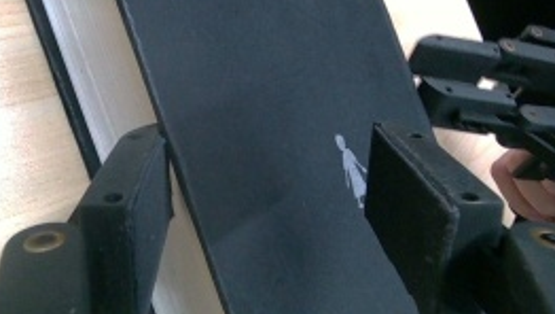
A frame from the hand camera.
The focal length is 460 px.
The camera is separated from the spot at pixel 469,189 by 0.072m.
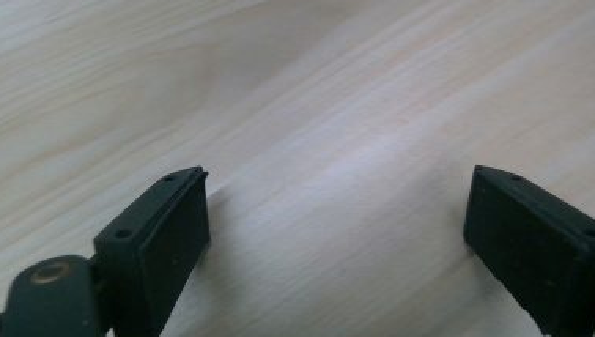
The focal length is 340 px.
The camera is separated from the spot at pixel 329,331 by 0.095m.
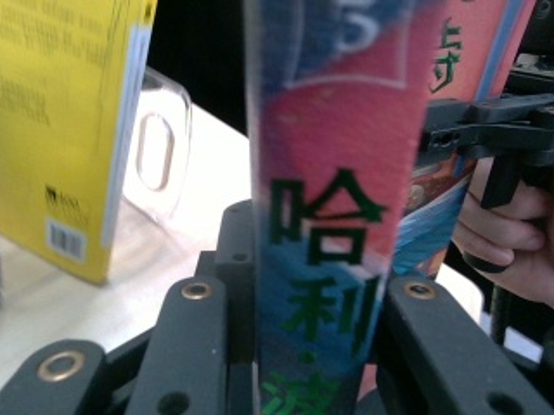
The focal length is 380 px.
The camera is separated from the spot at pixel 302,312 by 0.067m.
